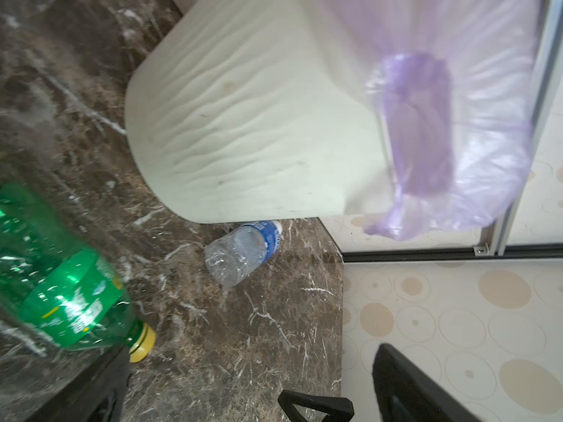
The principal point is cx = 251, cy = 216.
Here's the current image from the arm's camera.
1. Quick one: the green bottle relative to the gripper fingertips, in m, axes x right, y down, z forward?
(-0.142, -0.034, 0.048)
